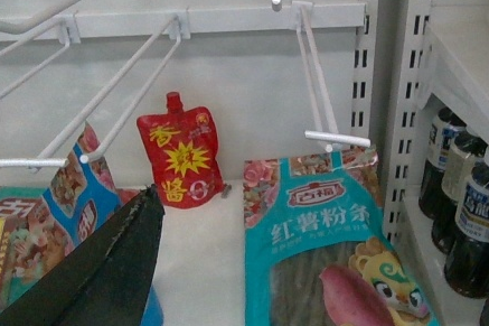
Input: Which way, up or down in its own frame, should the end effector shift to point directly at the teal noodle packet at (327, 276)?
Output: Go down.
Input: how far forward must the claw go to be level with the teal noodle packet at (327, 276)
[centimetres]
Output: That'd be 24.1 centimetres.
